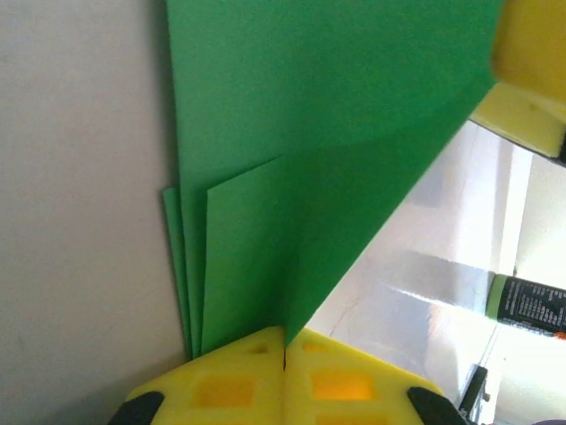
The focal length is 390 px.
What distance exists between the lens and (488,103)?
0.110 meters

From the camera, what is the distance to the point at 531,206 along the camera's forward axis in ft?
1.790

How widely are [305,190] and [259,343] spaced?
0.109 ft

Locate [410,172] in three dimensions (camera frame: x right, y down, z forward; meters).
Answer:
(0.024, -0.008, 0.074)

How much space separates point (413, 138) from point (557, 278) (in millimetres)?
620

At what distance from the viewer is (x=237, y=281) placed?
0.271 ft

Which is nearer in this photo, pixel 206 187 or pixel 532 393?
pixel 206 187

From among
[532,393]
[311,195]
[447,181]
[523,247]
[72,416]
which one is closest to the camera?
[72,416]

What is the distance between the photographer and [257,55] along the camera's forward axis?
69 millimetres

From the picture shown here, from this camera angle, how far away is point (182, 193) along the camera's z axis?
0.226ft

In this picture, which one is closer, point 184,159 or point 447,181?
point 184,159

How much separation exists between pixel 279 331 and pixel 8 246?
0.182 feet

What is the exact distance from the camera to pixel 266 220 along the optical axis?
8.2 cm

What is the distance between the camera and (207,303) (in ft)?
0.258

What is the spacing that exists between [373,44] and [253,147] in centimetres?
2.9

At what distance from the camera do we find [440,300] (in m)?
0.241

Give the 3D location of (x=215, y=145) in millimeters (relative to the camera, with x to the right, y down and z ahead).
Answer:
(-12, -12, 71)

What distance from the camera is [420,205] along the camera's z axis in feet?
0.581

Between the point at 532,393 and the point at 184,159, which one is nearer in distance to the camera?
the point at 184,159

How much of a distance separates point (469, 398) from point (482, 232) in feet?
0.615

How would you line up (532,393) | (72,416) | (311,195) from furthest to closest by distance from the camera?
(532,393) → (311,195) → (72,416)

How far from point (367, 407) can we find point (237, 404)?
2.2 centimetres

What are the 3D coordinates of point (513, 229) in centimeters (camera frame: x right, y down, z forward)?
(26.6, 2.0, 45.3)
